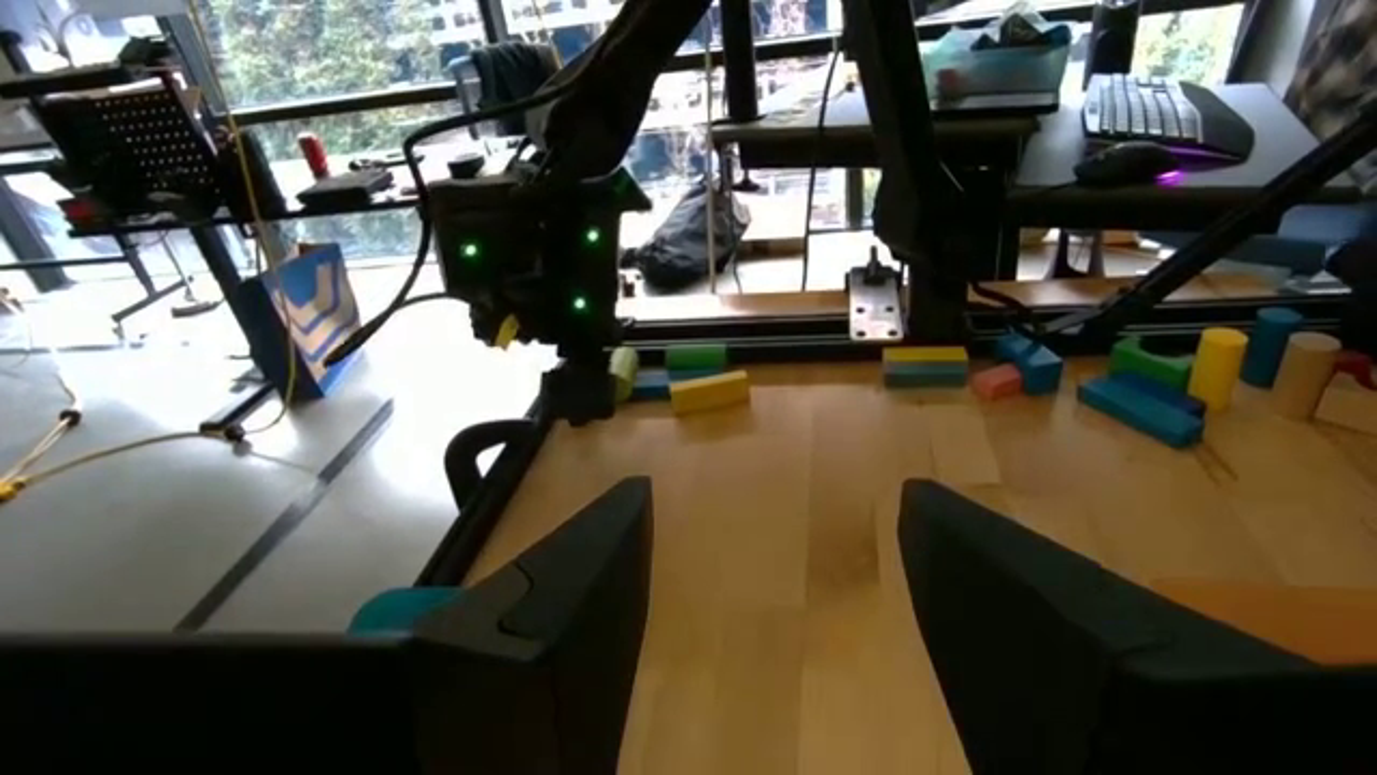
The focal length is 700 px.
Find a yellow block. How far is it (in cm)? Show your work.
Position in the image: (719, 390)
Edge pixels: (672, 398), (746, 386)
Apparent size = sqrt((746 - 672)^2 + (398 - 386)^2) = 75 px
Actual size: about 6.9 cm
Depth = focal length * actual size / apparent size = 700 * 6.9 / 75 = 64.4 cm
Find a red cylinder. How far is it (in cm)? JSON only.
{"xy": [313, 149], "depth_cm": 243.2}
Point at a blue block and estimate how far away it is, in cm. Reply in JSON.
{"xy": [1177, 429], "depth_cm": 51.9}
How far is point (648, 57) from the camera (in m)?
0.44
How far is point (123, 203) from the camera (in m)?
2.06
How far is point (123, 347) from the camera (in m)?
3.36
